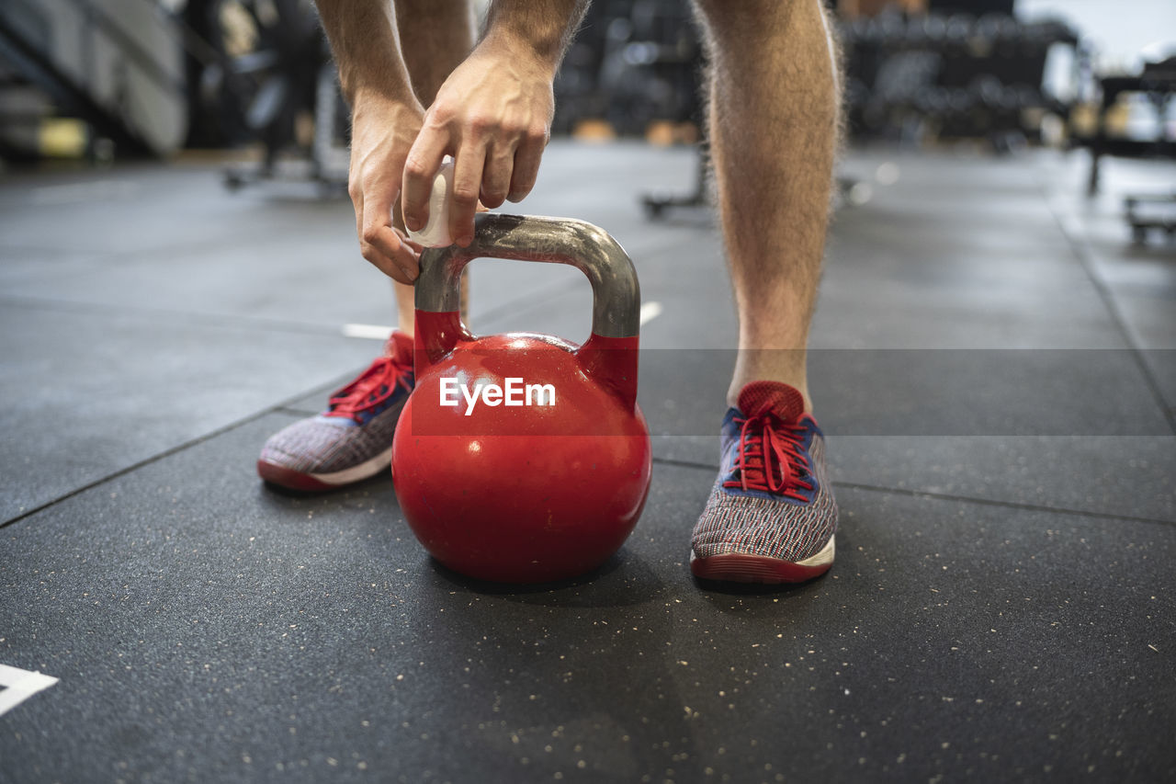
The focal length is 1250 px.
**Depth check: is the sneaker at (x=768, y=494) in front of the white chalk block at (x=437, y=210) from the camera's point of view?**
nope

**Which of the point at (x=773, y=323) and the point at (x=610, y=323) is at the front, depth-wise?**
point at (x=610, y=323)

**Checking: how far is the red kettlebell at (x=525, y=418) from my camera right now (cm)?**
96.1

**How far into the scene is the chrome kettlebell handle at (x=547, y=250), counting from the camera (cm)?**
96.5

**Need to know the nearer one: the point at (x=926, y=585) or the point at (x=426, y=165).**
point at (x=426, y=165)

